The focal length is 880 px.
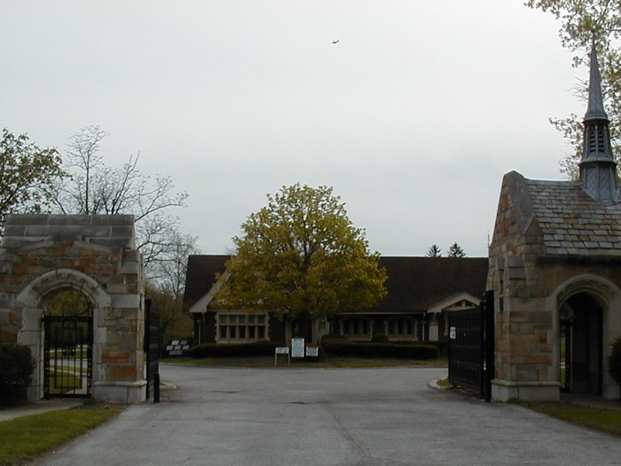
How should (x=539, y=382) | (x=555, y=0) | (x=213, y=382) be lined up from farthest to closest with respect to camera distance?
(x=213, y=382)
(x=555, y=0)
(x=539, y=382)

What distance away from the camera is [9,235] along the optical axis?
2027cm

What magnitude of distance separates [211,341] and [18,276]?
3178cm

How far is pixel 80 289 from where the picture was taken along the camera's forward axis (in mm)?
20052

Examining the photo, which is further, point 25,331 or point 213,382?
point 213,382

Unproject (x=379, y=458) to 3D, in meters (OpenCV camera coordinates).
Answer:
(0.94, 3.07, 11.96)

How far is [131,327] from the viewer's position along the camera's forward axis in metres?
19.8

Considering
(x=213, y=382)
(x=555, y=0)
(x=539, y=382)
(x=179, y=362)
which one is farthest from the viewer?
(x=179, y=362)

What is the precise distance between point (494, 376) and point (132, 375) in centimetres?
842

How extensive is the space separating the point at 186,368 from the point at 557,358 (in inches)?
985

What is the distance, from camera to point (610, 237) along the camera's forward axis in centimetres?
2048

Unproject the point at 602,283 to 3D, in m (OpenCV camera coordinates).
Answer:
(6.72, 1.16, 19.97)

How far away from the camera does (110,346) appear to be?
1981cm

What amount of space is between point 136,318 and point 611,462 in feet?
37.7

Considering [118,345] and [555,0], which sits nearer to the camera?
[118,345]

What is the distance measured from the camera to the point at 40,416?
1576 cm

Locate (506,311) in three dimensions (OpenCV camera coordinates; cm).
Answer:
(448, 180, 1996)

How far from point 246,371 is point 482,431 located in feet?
80.2

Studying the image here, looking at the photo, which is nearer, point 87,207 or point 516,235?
point 516,235

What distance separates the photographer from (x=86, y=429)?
14.8m

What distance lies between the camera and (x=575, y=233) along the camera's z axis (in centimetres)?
2053

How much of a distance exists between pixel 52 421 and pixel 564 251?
11654 mm

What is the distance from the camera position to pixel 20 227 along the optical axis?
66.8 ft
